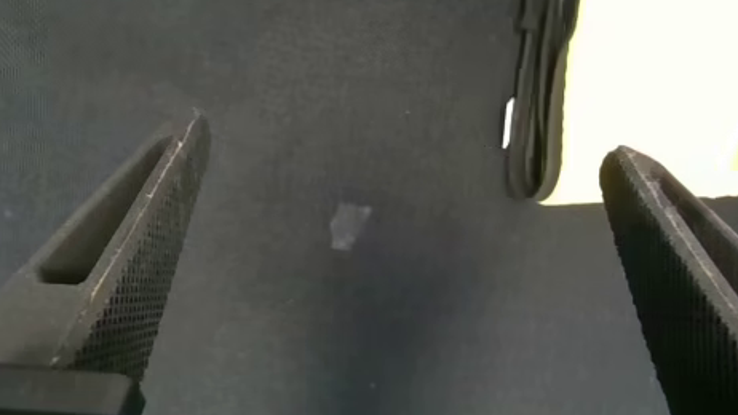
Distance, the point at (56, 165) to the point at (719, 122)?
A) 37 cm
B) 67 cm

A

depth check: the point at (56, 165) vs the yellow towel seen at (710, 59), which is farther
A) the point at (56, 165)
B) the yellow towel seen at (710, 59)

B

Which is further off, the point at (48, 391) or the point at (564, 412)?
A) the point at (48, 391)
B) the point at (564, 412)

B

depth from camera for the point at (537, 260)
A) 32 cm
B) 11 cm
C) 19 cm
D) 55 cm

A

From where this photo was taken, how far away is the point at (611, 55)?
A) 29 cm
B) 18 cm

A

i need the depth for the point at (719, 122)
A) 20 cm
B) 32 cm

B

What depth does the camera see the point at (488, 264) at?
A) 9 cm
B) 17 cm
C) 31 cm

C

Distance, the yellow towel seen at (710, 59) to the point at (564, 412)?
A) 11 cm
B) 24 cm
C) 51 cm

B

